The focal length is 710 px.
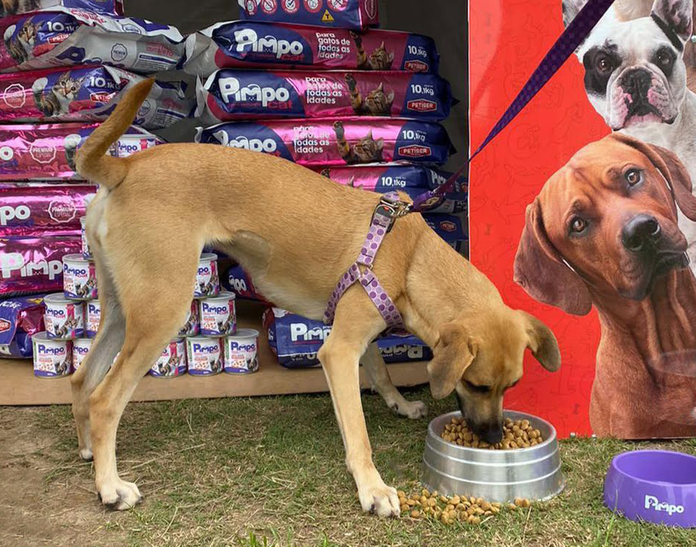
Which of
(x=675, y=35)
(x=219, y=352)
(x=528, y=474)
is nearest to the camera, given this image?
(x=528, y=474)

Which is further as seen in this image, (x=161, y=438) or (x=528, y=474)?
(x=161, y=438)

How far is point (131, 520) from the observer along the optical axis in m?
2.45

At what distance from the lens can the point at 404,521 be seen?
239 centimetres

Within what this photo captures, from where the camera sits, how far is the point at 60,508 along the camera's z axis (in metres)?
2.58

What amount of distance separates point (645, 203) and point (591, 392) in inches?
32.6

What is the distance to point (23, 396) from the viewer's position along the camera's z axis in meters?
3.60

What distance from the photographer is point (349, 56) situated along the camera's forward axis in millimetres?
3844

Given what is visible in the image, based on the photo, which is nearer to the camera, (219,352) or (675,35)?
(675,35)

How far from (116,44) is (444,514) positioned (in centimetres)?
290

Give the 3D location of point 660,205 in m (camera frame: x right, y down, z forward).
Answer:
(1.28, -0.28, 2.94)

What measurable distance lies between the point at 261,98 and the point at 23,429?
200 cm

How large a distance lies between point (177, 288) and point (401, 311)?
856 mm

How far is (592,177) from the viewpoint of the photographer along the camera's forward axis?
2.95 m

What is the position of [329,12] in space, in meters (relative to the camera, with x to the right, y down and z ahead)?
(-0.10, -1.38, 3.79)

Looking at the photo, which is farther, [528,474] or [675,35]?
[675,35]

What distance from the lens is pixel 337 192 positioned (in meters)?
2.93

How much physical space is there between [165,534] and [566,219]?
1.97 metres

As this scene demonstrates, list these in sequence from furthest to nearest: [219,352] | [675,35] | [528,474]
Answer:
[219,352]
[675,35]
[528,474]

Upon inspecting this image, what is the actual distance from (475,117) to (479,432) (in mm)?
1334

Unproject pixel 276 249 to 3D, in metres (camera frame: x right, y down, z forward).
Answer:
(-0.29, -0.10, 2.86)

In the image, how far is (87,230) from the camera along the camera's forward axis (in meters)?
2.72

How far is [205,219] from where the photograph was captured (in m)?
2.71
